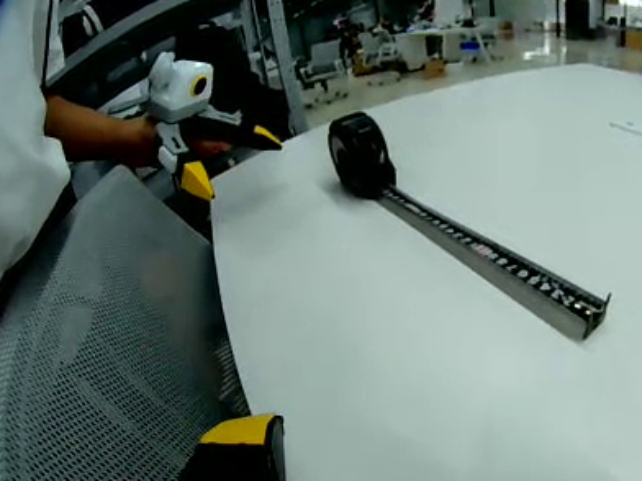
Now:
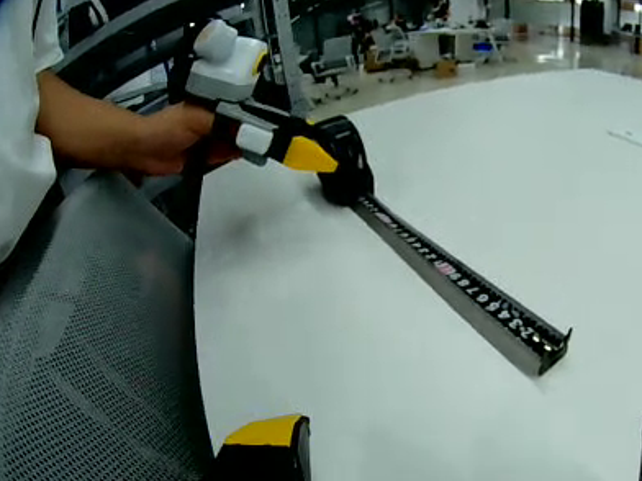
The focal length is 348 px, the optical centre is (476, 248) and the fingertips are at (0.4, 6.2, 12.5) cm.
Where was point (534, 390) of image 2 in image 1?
[579, 353]
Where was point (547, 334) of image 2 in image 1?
[588, 300]
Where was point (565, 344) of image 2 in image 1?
[605, 308]
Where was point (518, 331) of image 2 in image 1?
[561, 300]
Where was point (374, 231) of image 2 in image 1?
[403, 220]
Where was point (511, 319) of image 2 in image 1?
[553, 291]
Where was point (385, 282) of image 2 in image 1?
[424, 266]
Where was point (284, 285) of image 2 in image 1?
[320, 275]
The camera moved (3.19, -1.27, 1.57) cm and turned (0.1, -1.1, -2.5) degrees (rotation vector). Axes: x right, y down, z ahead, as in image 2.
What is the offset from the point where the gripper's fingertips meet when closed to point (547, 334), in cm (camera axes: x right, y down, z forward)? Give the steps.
Match in image 1: (588, 300)
Lens distortion: small
Corrected for the turn = (588, 300) rotated by (-0.1, 1.1, 2.5) degrees = (593, 306)
Parallax in x = 593 - 547 = 46 px
Pixels from centre = 593 - 476 = 117 px
Depth = (focal length × move right - pixels from centre × move ahead) / parallax = (348 × 3.19 - 117 × 1.57) / 46 = (1110.12 - 183.69) / 46 = 926.43 / 46 = 20.1 cm
Right of the camera ≈ 4.3 cm
Down from the camera ≈ 5.2 cm
From the fingertips = (right, down, depth) - fingertips = (4.3, 5.2, 20.1) - (0.4, 6.2, 12.5) = (3.9, -1.0, 7.6) cm
Is that point where the fingertips would close? no
